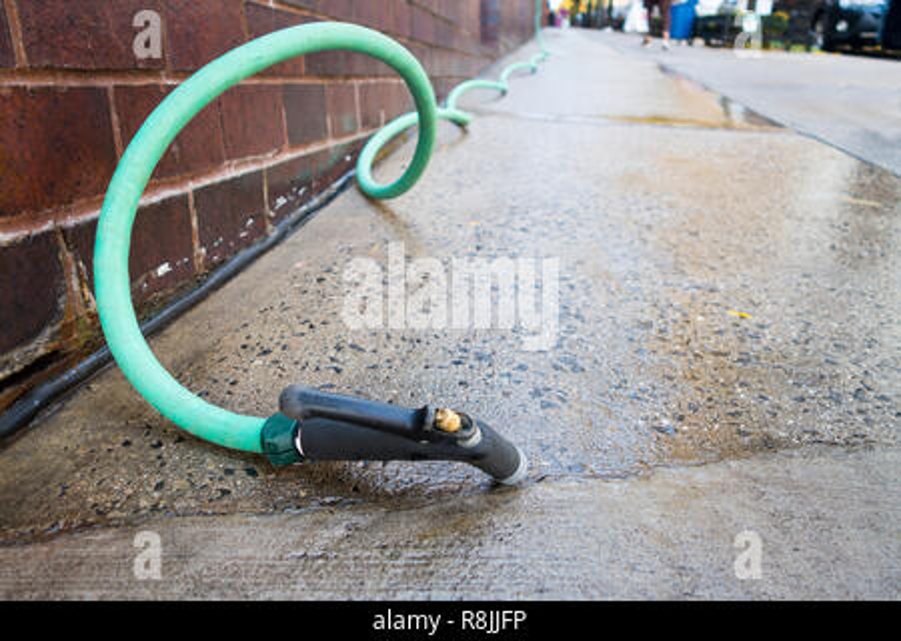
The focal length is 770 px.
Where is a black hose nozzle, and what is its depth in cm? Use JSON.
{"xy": [383, 435], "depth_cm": 53.4}
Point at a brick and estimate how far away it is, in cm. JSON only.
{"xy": [147, 247], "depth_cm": 73.8}
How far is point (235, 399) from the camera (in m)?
0.651
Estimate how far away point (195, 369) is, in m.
0.691
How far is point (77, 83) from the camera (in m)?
0.651
